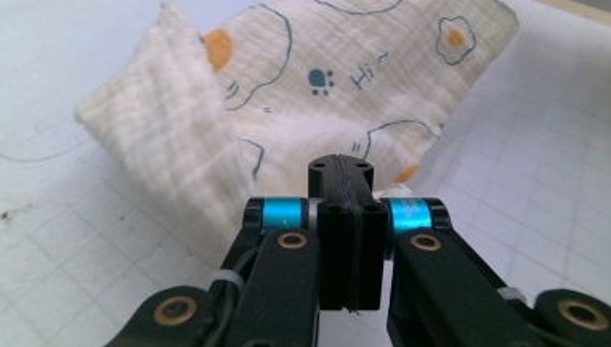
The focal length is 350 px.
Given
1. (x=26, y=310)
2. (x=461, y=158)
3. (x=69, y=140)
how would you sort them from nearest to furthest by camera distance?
(x=26, y=310)
(x=69, y=140)
(x=461, y=158)

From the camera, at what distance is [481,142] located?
230 millimetres

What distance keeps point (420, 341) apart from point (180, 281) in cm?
11.3

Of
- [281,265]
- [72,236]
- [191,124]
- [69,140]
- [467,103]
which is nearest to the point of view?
[281,265]

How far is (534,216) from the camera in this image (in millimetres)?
195

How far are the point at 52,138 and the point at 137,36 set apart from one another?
11.4 cm

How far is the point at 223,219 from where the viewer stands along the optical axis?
110 mm

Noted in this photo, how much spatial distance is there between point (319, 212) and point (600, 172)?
23.6 cm

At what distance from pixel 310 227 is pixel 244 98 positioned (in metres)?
0.10

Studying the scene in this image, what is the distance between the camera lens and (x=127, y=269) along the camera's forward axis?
151mm

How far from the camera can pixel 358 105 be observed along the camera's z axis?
0.18 meters

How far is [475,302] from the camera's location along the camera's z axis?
55mm

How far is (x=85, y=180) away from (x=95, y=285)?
0.194 feet

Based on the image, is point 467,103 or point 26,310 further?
point 467,103

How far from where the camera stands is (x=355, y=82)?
7.24 inches

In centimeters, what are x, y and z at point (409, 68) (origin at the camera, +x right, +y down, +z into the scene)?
(5.9, -6.0, 19.7)

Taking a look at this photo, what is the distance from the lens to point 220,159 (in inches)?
4.34

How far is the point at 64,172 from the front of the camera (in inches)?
7.06

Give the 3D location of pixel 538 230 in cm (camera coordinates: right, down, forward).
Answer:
(12.6, 3.1, 18.9)

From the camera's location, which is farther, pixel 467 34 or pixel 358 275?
pixel 467 34

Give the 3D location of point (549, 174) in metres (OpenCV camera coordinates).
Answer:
(0.153, 0.000, 0.218)

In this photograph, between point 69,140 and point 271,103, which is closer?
point 271,103
